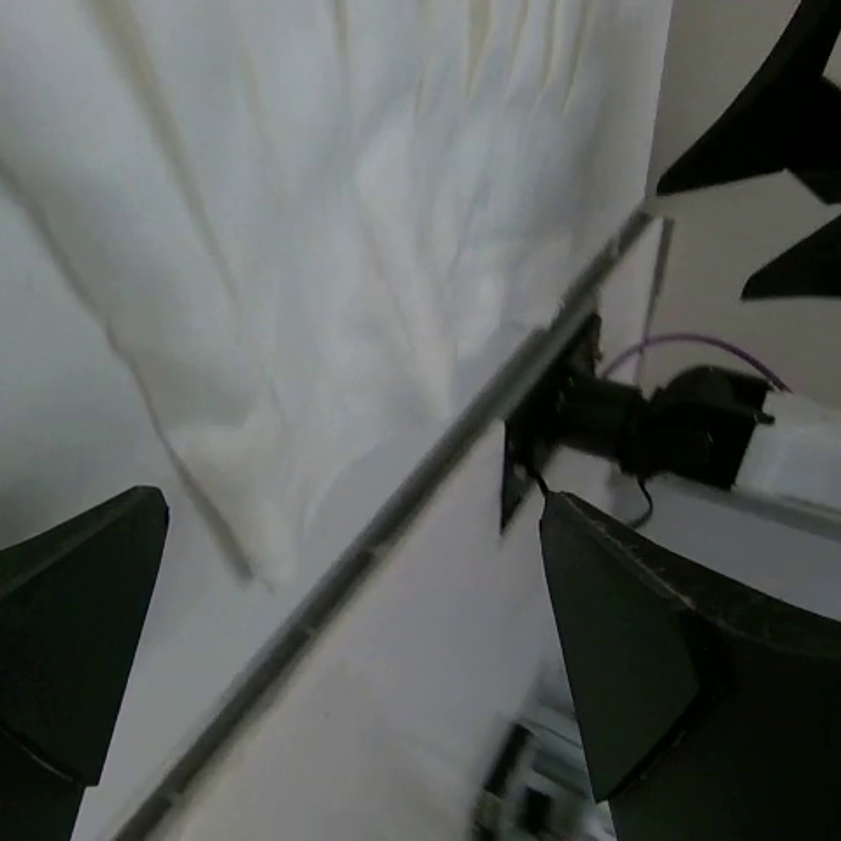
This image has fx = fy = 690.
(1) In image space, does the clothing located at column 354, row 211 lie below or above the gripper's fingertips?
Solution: Above.
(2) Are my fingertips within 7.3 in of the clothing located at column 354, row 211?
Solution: Yes.
